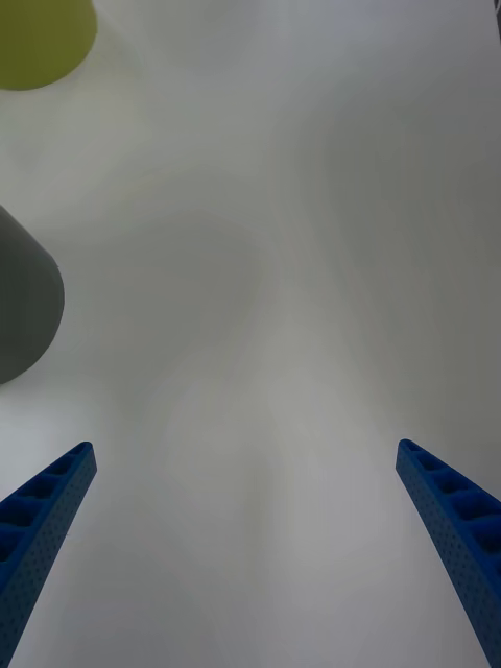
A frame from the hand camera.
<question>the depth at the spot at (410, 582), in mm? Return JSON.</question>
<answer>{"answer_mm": 312}</answer>
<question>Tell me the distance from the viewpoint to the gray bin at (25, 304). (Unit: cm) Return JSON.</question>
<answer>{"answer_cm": 33.2}</answer>
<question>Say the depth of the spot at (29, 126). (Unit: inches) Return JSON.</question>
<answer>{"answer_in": 17.6}</answer>
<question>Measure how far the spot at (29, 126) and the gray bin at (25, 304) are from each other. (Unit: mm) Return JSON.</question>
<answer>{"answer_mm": 243}</answer>
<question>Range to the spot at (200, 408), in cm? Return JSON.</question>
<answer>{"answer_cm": 35.7}</answer>
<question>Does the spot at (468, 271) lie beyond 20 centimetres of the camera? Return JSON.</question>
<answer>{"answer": true}</answer>
